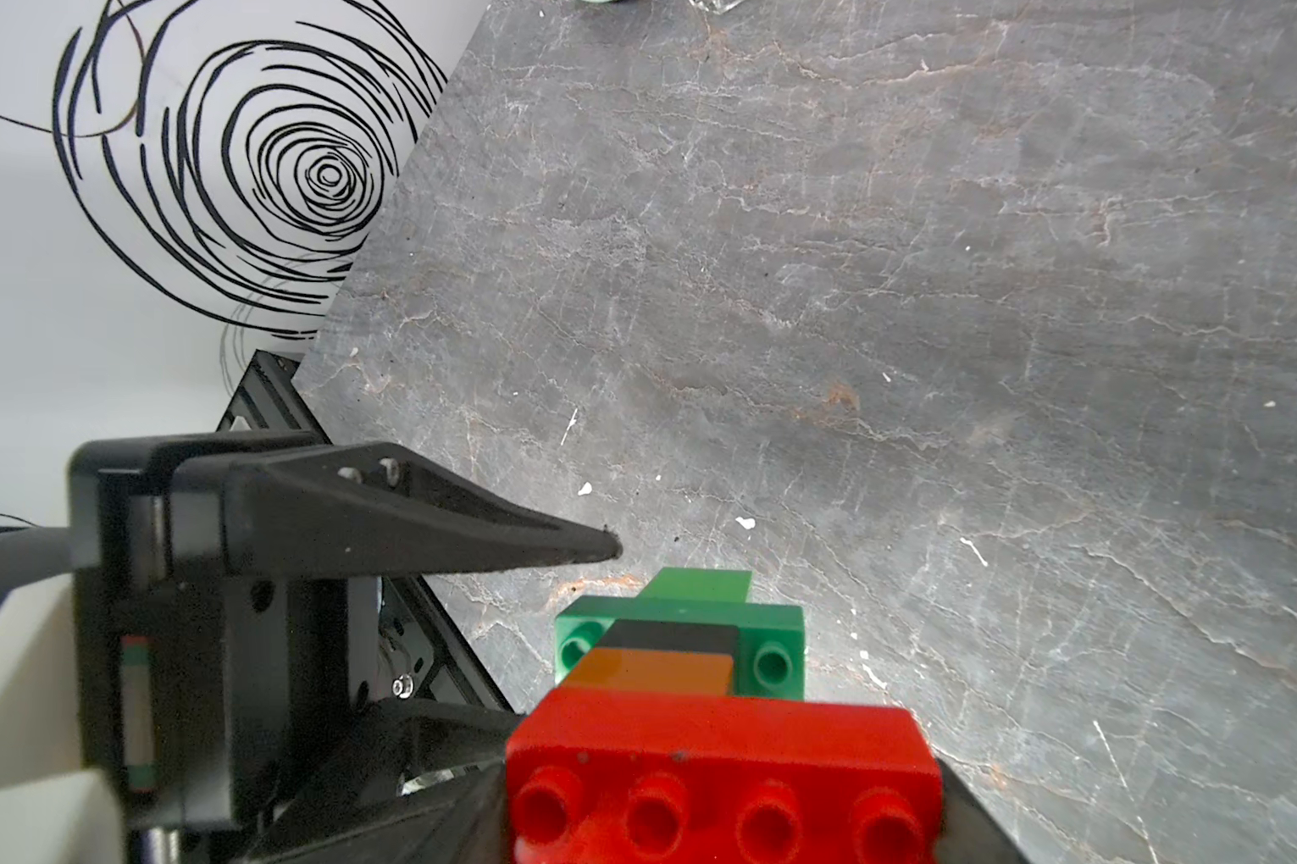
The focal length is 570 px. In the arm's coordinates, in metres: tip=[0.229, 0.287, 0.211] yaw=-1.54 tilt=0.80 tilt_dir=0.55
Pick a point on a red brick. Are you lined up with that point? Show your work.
Red brick: at (722, 829)
Where the gripper would land if it went straight down: (717, 789)
Error right in the picture ≈ 0.012 m
Error up in the picture ≈ 0.003 m
Picture right, in the arm's axes = (cos(yaw), sin(yaw)) = (cos(-1.54), sin(-1.54)) = (0.031, -1.000)
Picture up, in the arm's axes = (-sin(yaw), cos(yaw)) = (1.000, 0.031)
Move = error right × picture right + error up × picture up = 0.012 × (0.031, -1.000) + 0.003 × (1.000, 0.031) = (0.003, -0.012) m
New position = tip + move = (0.229, 0.287) + (0.003, -0.012) = (0.232, 0.275) m
Distance to move = √(0.003² + (-0.012)²) = 0.012 m
Lined up (within 0.02 m)? 0.012 < 0.02, so yes
